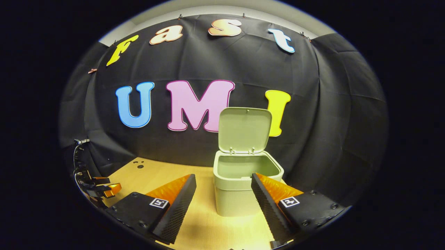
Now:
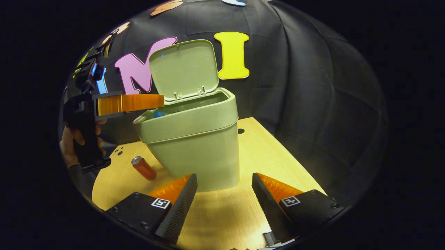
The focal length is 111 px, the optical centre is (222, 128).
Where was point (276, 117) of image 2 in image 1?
[290, 168]
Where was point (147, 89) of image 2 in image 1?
[195, 126]
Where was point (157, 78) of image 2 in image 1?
[222, 132]
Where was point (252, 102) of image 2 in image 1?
[275, 155]
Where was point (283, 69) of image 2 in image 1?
[307, 129]
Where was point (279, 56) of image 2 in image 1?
[307, 118]
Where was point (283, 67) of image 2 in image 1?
[307, 127]
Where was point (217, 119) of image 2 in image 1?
hidden
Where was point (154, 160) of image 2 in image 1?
hidden
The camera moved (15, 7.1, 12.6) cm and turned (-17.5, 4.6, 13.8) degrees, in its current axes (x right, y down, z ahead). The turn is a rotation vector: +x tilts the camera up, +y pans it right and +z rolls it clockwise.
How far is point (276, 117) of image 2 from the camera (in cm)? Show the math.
In image 1: (290, 168)
Lens distortion: too large to triangulate
Depth: about 68.9 cm
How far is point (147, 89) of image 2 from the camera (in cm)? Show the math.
In image 1: (195, 126)
Lens distortion: too large to triangulate
Depth: about 41.4 cm
